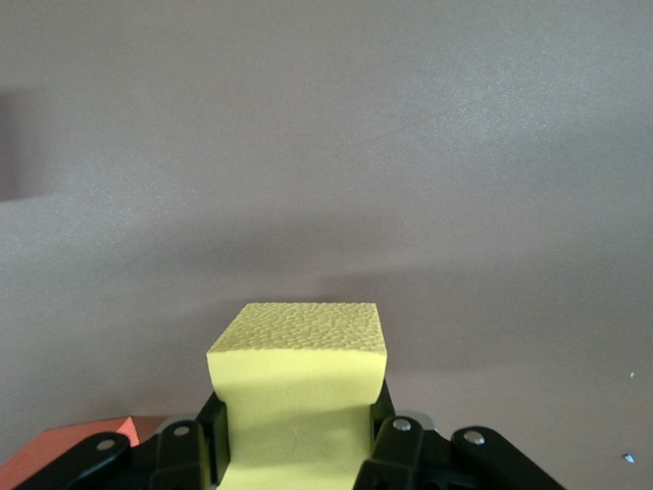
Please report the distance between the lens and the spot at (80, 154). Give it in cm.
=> approx. 22.7 cm
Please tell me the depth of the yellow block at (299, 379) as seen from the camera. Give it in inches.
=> approx. 4.9 in
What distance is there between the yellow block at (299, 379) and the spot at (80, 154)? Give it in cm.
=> approx. 19.5 cm
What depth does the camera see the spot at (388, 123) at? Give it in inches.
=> approx. 8.6 in
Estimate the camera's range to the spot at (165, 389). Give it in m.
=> approx. 0.249 m
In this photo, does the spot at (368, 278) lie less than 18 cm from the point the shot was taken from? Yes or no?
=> no
